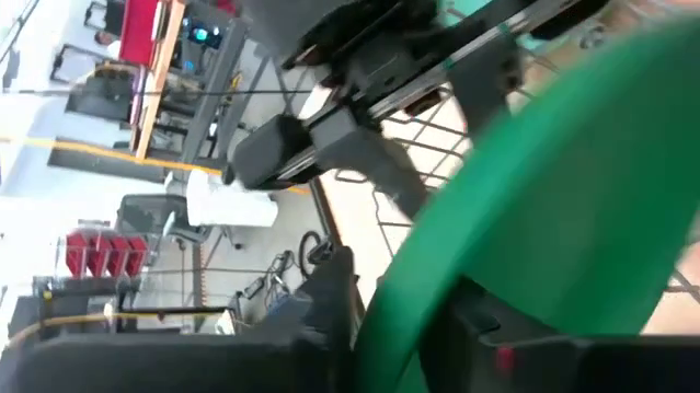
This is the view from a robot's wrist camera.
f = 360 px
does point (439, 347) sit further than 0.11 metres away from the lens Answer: Nope.
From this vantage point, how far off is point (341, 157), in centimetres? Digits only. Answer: 16.9
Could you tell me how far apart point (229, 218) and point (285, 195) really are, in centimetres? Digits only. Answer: 49.8
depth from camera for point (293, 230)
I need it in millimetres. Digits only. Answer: 2835
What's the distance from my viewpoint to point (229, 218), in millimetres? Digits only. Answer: 2910
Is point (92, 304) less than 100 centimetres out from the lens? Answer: Nope.
